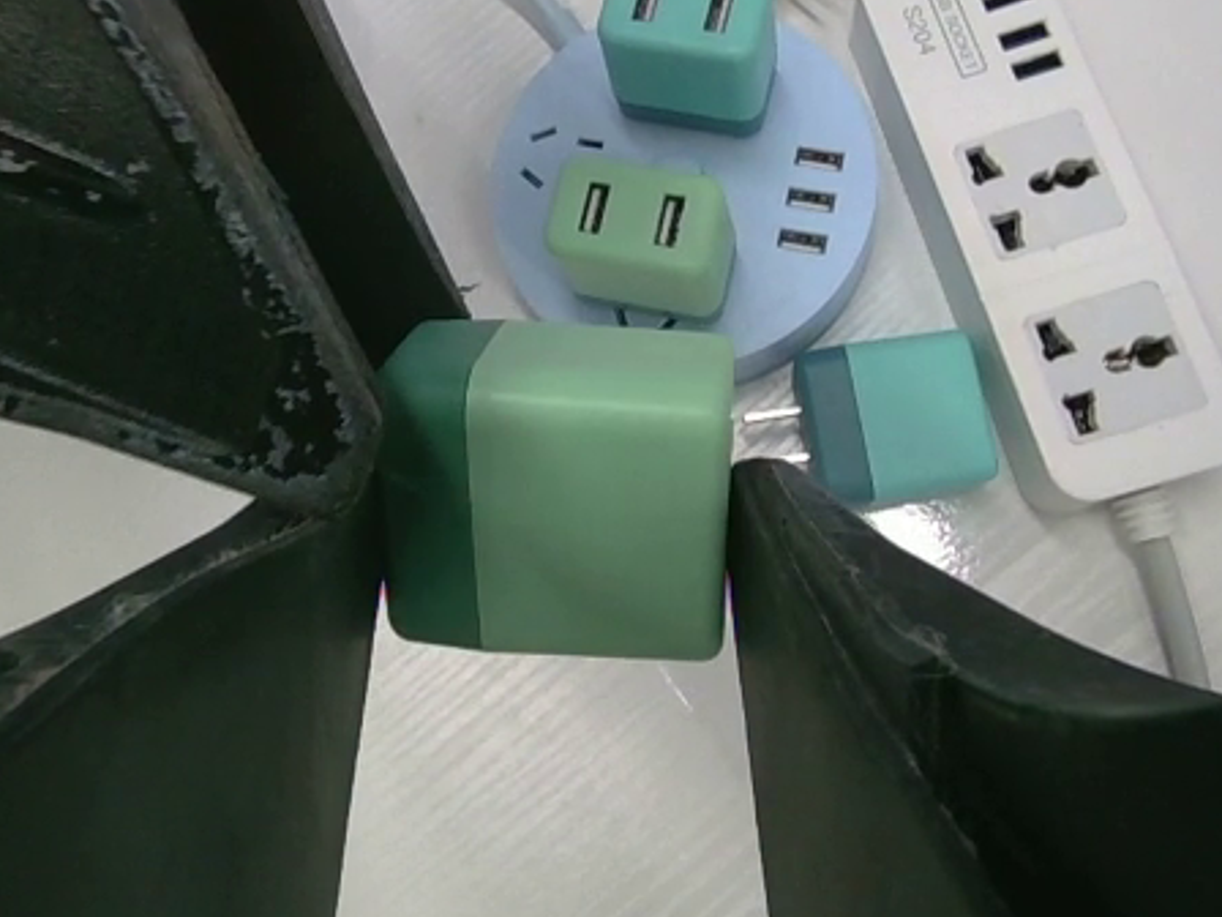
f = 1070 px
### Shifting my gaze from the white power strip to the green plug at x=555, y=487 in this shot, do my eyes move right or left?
left

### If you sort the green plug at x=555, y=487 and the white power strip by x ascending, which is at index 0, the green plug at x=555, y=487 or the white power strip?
the green plug

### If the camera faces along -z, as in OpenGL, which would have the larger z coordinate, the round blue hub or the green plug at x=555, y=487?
the green plug

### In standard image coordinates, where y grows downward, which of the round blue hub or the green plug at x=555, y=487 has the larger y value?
the green plug

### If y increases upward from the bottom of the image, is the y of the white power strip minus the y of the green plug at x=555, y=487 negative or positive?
positive

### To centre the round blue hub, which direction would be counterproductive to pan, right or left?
left

